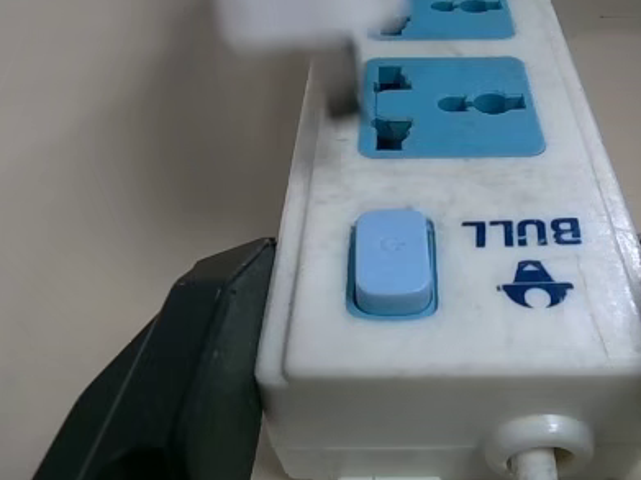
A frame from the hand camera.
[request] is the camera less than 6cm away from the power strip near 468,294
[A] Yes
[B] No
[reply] B
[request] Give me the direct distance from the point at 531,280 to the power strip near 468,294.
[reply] 0.9cm
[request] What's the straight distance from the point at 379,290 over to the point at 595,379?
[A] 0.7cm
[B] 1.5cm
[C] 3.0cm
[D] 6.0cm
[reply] C
